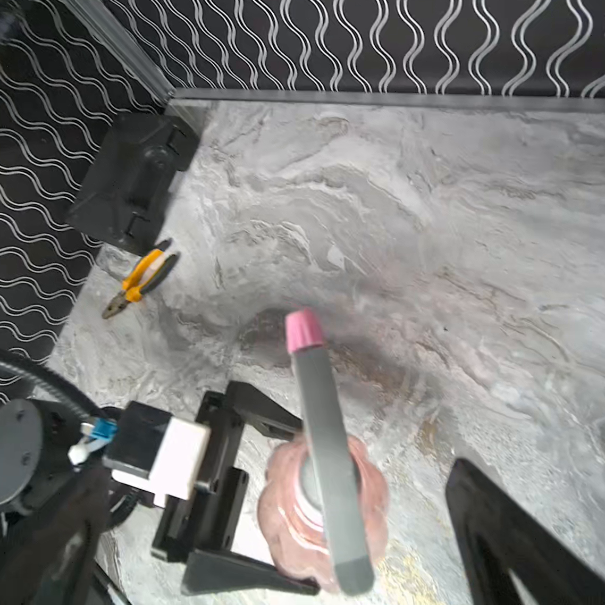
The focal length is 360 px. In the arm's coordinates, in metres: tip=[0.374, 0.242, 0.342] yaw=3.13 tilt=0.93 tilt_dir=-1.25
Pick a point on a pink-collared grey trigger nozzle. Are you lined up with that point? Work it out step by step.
Pink-collared grey trigger nozzle: pixel (329, 455)
Where the gripper would land, going straight down: (314, 474)
Error right in the picture ≈ 0.005 m
Error up in the picture ≈ 0.006 m
Picture right, in the arm's axes = (cos(yaw), sin(yaw)) = (cos(3.13), sin(3.13)) = (-1.000, 0.012)
Picture up, in the arm's axes = (-sin(yaw), cos(yaw)) = (-0.012, -1.000)
Move = error right · picture right + error up · picture up = 0.005 · (-1.000, 0.012) + 0.006 · (-0.012, -1.000) = (-0.005, -0.006) m
Goal = tip + move = (0.374, 0.242) + (-0.005, -0.006) = (0.369, 0.236) m
Distance to move = √((-0.005)² + (-0.006)²) = 0.008 m
Lined up (within 0.02 m)? 0.008 < 0.02, so yes
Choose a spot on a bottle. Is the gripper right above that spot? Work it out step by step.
Bottle: pixel (339, 539)
Where the gripper would land, going straight down: (314, 474)
Error right in the picture ≈ 0.007 m
Error up in the picture ≈ -0.017 m
Picture right, in the arm's axes = (cos(yaw), sin(yaw)) = (cos(3.13), sin(3.13)) = (-1.000, 0.012)
Picture up, in the arm's axes = (-sin(yaw), cos(yaw)) = (-0.012, -1.000)
Move = error right · picture right + error up · picture up = 0.007 · (-1.000, 0.012) + (-0.017) · (-0.012, -1.000) = (-0.007, 0.017) m
Goal = tip + move = (0.374, 0.242) + (-0.007, 0.017) = (0.367, 0.259) m
Distance to move = √((-0.007)² + 0.017²) = 0.018 m
Lined up (within 0.02 m)? 0.018 < 0.02, so yes
